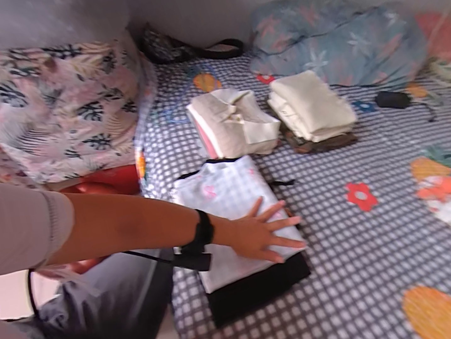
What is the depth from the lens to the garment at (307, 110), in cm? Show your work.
Edges: (283, 77), (338, 136)
Physical size across the view ≈ 26.9 cm
Apparent size = √((338 − 283)² + (136 − 77)²) = 81 px
Focal length ≈ 230 px
Distance = focal length × physical size / apparent size = 230 × 26.9 / 81 = 76.4 cm
